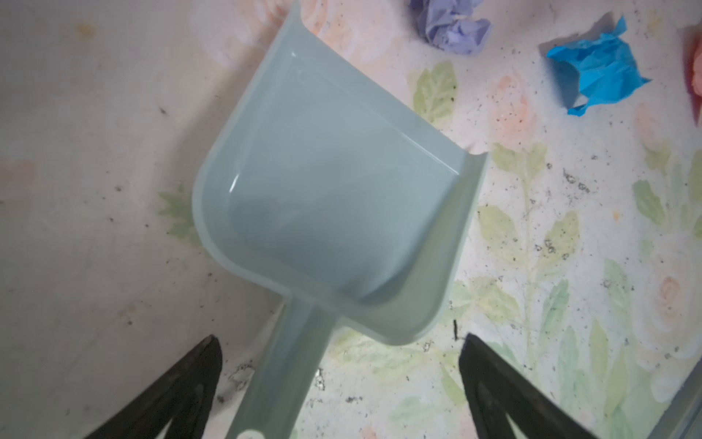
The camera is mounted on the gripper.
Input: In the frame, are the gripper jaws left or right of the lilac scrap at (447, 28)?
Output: Left
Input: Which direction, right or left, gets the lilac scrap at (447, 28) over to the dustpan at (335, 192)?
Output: Left
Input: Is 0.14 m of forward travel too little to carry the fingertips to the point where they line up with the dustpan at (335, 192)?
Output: No
